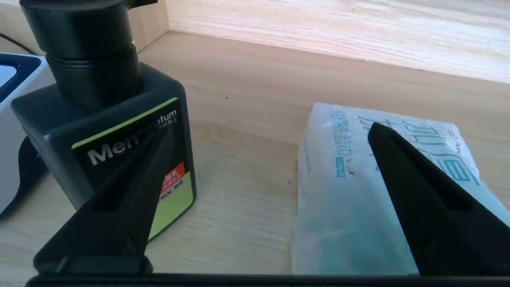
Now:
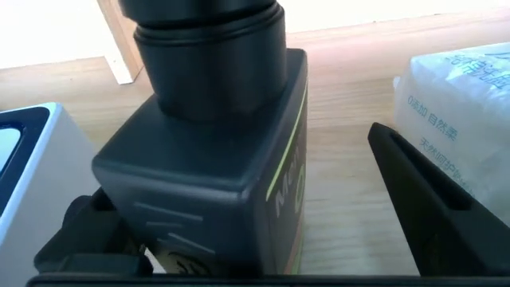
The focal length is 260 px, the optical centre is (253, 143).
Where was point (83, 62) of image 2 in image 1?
hidden
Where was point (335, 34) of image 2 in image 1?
[315, 63]
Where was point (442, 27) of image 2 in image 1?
[407, 85]
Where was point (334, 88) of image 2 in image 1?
[280, 108]
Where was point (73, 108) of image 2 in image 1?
hidden
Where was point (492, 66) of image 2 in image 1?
[347, 126]
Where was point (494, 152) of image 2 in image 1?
[313, 185]
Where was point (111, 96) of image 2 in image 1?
hidden
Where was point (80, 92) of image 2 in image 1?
hidden
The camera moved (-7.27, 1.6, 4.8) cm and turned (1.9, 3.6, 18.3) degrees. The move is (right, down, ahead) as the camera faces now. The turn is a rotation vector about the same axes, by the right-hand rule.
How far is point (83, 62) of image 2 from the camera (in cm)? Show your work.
Same point in image 1: hidden, so can't triangulate
Depth by eye ≈ 34.2 cm
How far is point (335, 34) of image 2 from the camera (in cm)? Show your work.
Same point in image 1: (315, 63)
Lens distortion: small
Without the rotation = (315, 63) rotated by (-1.9, -3.6, -18.3) degrees = (272, 60)
Shift in x = 272 − 335 = -63 px
Pixels from centre = 272 − 253 = 19 px
Depth = (focal length × move right − pixels from centre × move ahead) / shift = (260 × (-7.27) − 19 × 4.8) / (-63) = (-1890.2 − 91.2) / (-63) = -1981.4 / (-63) = 31.5 cm
